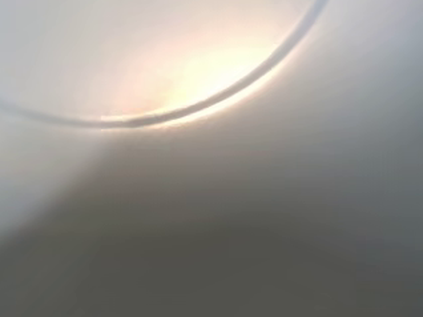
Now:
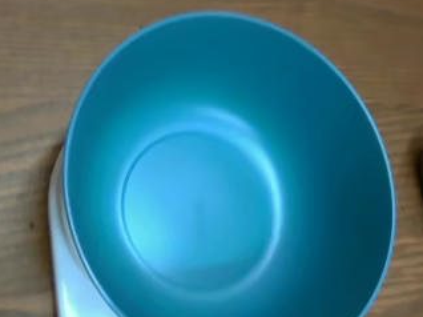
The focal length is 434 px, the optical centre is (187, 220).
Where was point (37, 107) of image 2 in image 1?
out of view
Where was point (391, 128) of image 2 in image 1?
out of view
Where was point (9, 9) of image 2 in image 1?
out of view
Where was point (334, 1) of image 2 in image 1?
out of view
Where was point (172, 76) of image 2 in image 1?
out of view
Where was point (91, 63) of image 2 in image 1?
out of view
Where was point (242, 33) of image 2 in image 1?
out of view
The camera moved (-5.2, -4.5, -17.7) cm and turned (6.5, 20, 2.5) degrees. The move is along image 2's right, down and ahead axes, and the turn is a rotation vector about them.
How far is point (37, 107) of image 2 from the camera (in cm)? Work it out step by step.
Match in image 1: out of view, so can't triangulate
Estimated depth ≈ 26.8 cm
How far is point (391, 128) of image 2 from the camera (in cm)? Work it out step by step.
Match in image 1: out of view, so can't triangulate
Estimated depth ≈ 37.7 cm
